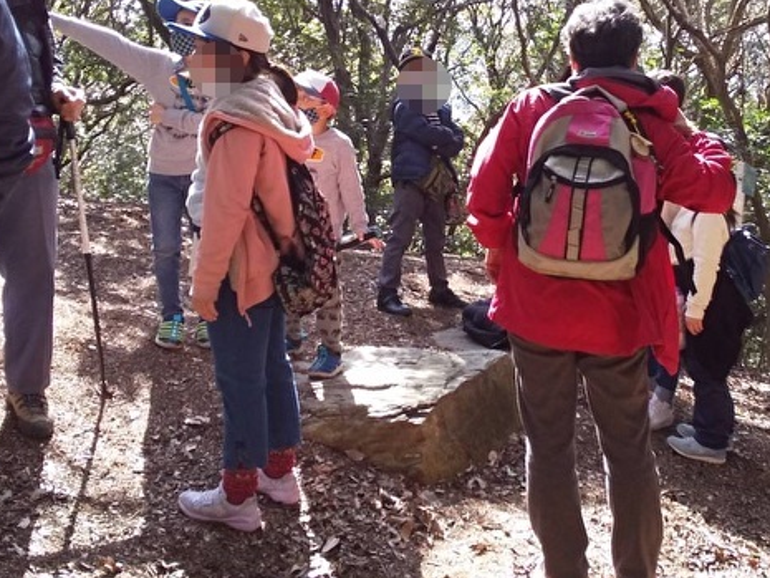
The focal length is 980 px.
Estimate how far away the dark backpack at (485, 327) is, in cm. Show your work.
Endpoints: (479, 299), (502, 350)
Actual span ≈ 34.8 cm
Apparent span = √((502 - 479)² + (350 - 299)²) = 56 px
Distance from the camera = focal length × actual span / apparent span = 980 × 34.8 / 56 = 609.0 cm
